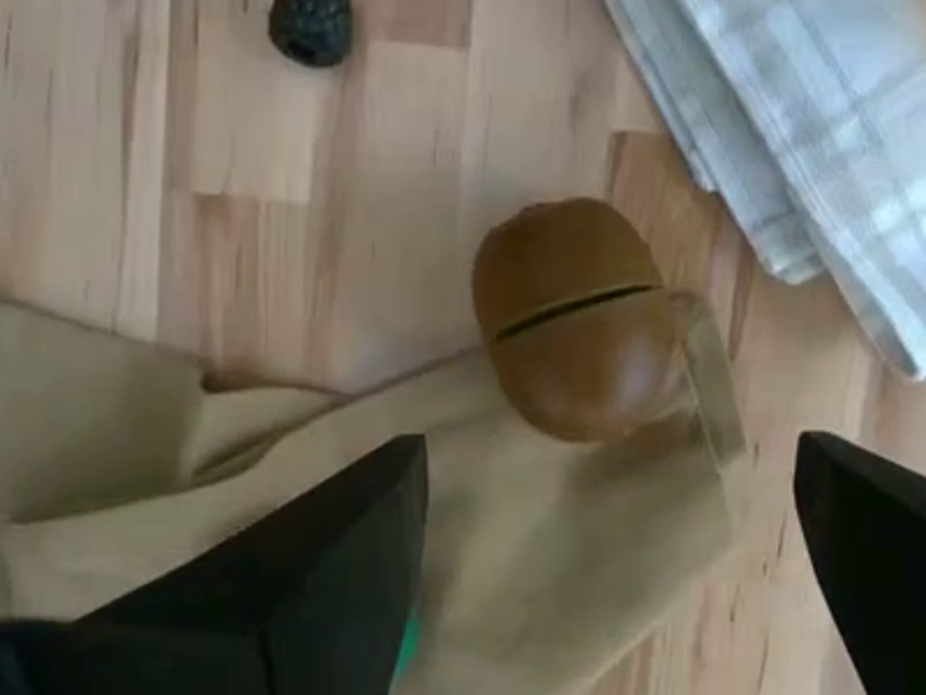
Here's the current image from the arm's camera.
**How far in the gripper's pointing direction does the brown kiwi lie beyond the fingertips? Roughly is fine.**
The brown kiwi is 0.08 m ahead.

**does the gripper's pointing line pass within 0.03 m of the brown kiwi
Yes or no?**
yes

